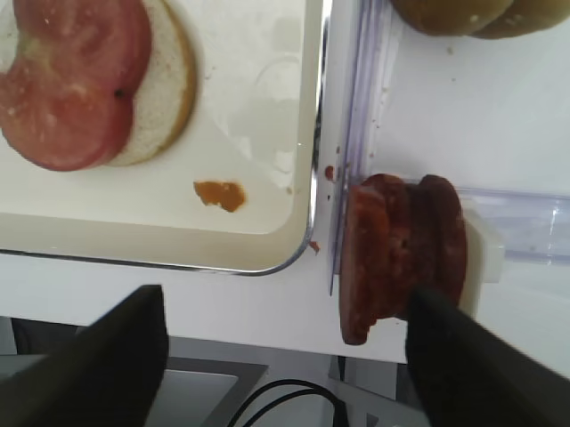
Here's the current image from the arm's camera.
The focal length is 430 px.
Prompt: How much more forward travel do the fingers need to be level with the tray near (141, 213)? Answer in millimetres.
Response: 108

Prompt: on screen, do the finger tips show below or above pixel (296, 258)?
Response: below

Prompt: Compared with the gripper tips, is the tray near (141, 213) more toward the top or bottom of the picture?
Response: top

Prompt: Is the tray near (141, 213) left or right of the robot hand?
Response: left

